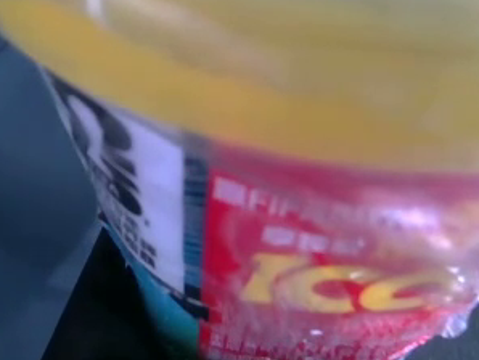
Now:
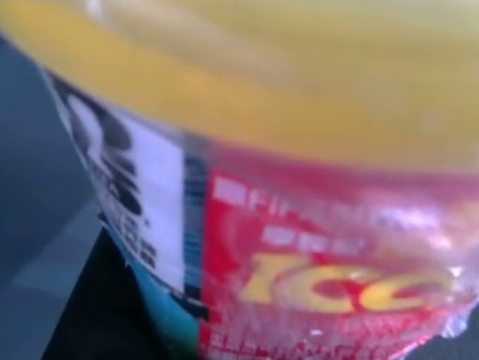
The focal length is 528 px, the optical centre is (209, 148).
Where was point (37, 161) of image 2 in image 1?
[34, 182]
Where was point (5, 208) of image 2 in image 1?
[1, 234]
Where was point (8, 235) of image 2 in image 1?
[5, 264]
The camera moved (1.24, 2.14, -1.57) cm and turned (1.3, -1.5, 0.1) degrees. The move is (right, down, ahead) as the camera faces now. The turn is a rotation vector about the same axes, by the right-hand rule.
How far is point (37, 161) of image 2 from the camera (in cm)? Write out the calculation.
Match in image 1: (34, 182)
Lens distortion: small
With the camera's turn undone = (34, 182) rotated by (-1.3, 1.5, -0.1) degrees = (49, 194)
Parallax in y = 194 − 161 = 33 px
Pixels from centre = 194 − 148 = 46 px
Depth = (focal length × move down − pixels from centre × move ahead) ÷ parallax = (528 × 2.14 − 46 × (-1.57)) ÷ 33 = (1129.92 − (-72.22)) ÷ 33 = 1202.14 ÷ 33 = 36.4 cm
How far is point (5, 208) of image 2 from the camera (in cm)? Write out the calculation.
Match in image 1: (1, 234)
Lens distortion: small
With the camera's turn undone = (1, 234) rotated by (-1.3, 1.5, -0.1) degrees = (16, 246)
Parallax in y = 246 − 208 = 38 px
Pixels from centre = 246 − 148 = 98 px
Depth = (focal length × move down − pixels from centre × move ahead) ÷ parallax = (528 × 2.14 − 98 × (-1.57)) ÷ 38 = (1129.92 − (-153.86)) ÷ 38 = 1283.78 ÷ 38 = 33.8 cm
